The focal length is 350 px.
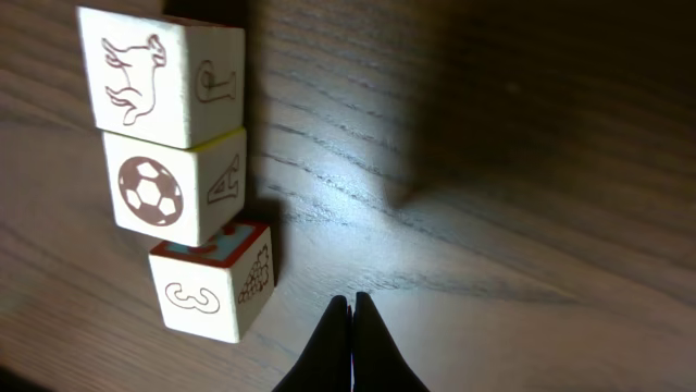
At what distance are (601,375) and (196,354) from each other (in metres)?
0.171

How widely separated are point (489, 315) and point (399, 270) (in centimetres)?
3.5

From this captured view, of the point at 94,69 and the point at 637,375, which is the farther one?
the point at 637,375

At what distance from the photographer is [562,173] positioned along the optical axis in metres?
0.099

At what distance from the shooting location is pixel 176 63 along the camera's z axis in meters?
0.083

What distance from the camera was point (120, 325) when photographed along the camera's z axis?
17.9 cm

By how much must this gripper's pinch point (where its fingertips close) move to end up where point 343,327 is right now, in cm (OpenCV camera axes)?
(0.0, -0.7, -2.1)

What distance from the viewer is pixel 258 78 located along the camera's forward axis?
0.359 feet

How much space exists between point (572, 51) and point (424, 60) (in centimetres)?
3.6

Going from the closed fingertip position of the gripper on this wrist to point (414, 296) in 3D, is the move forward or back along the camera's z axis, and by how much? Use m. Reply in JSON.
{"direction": "forward", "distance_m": 0.032}

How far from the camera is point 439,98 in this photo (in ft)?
0.324

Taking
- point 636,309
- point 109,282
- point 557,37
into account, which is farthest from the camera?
point 109,282

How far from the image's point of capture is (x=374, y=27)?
9.6cm

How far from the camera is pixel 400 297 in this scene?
12.9 cm

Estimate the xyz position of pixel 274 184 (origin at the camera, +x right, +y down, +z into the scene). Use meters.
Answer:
(-0.024, -0.003, 0.123)

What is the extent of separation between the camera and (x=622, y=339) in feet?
0.373

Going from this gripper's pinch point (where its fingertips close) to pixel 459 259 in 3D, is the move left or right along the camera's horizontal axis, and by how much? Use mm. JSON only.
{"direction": "right", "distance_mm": 38}

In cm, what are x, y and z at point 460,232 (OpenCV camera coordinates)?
(3.7, 1.2, 11.3)

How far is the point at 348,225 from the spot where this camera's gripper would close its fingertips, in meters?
0.036

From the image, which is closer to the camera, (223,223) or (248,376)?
(223,223)

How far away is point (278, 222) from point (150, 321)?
0.098 metres

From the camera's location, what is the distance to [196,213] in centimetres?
9.9

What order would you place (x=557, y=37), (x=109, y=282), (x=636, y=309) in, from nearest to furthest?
(x=557, y=37)
(x=636, y=309)
(x=109, y=282)

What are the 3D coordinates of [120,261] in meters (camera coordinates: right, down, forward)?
(-0.102, 0.031, 0.159)

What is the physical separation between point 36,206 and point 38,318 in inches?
3.14

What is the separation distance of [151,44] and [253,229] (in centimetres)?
6.6

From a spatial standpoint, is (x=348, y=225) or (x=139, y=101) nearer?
(x=139, y=101)
